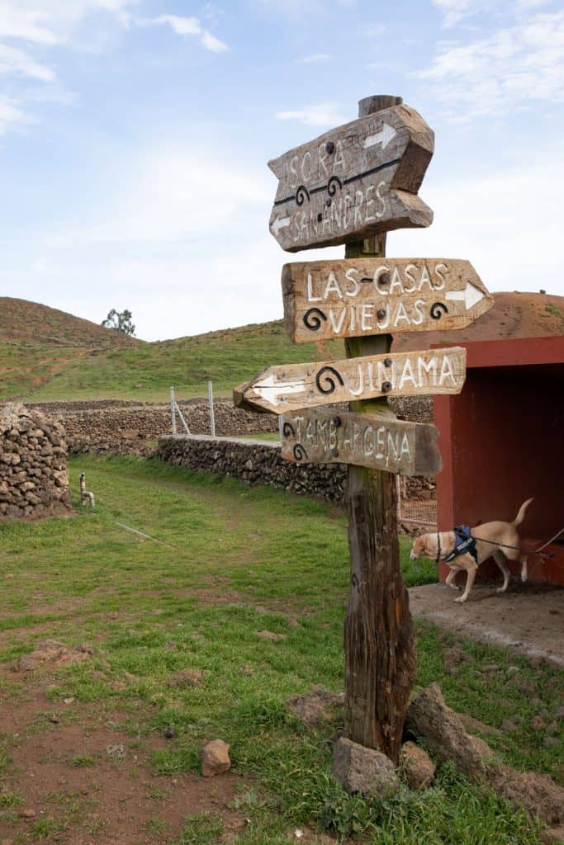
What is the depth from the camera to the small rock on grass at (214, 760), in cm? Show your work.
Edges: (215, 739), (215, 775)
Physical size across the view ≈ 20.4 cm
Apparent size = 775 − 739 = 36 px
Focal length ≈ 760 px
Distance = focal length × physical size / apparent size = 760 × 20.4 / 36 = 430.7 cm
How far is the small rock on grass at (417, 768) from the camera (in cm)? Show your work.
Edges: (413, 743), (414, 789)
Physical size across the view ≈ 25.5 cm
Apparent size = √((414 − 413)² + (789 − 743)²) = 46 px
Distance = focal length × physical size / apparent size = 760 × 25.5 / 46 = 421.3 cm
